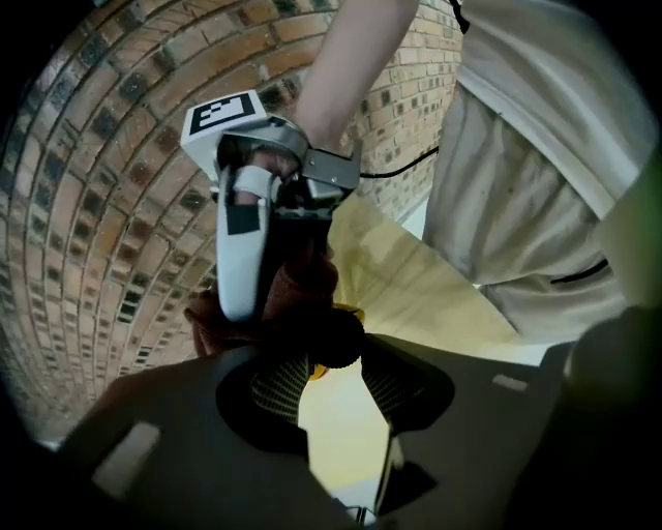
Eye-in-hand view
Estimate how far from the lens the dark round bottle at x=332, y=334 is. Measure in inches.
That's 2.6 inches.
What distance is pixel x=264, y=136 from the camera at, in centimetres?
About 9.4 centimetres from the camera.
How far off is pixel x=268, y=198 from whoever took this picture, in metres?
It's 0.108 metres away.
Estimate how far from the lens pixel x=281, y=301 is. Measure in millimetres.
It's about 99 millimetres away.
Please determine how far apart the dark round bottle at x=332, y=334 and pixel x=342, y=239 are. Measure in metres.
The distance is about 0.289 metres.
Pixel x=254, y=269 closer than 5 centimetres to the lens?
no
